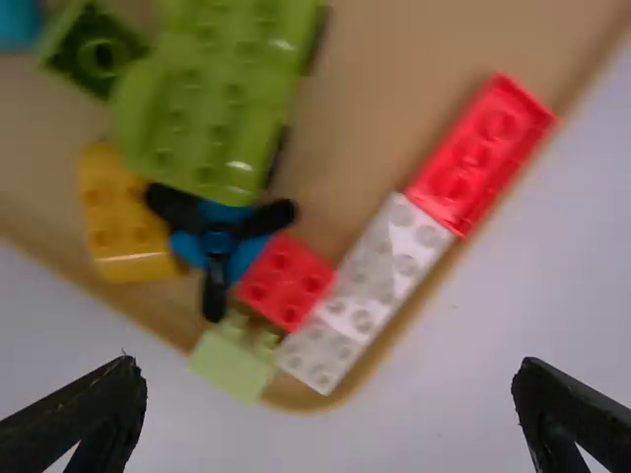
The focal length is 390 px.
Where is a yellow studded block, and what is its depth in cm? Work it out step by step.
Pixel: (122, 222)
Endpoints: (85, 148), (146, 281)
Size in the image = sqrt((146 - 85)^2 + (281 - 148)^2) = 146 px
Physical size ≈ 5.9 cm
Distance = focal length * physical size / size in the image = 390 * 5.9 / 146 = 15.8 cm
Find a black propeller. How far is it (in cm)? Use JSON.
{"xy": [217, 242], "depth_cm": 14.9}
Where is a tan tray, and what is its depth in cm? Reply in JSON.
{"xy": [581, 60], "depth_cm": 17.0}
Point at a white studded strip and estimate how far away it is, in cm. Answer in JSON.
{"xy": [360, 285], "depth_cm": 16.9}
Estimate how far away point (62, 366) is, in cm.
18.4
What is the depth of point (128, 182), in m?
0.150
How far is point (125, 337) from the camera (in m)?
0.183
